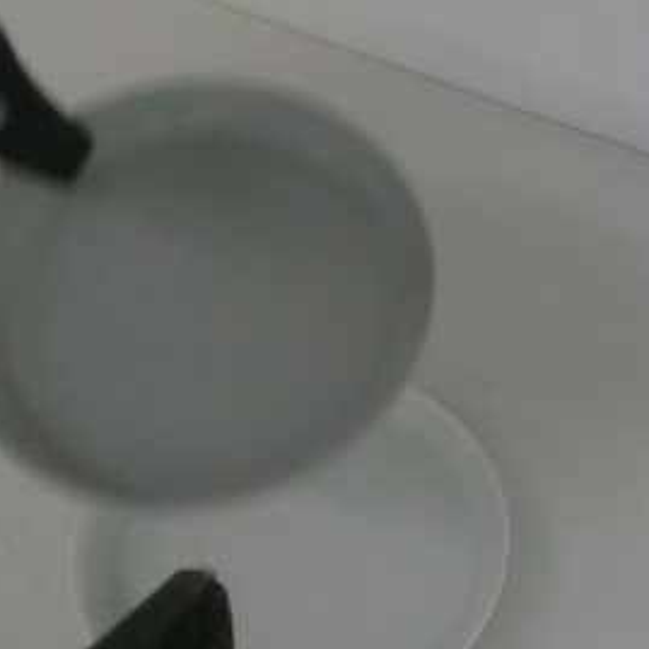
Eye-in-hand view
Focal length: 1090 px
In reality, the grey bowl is 0.183 m wide.
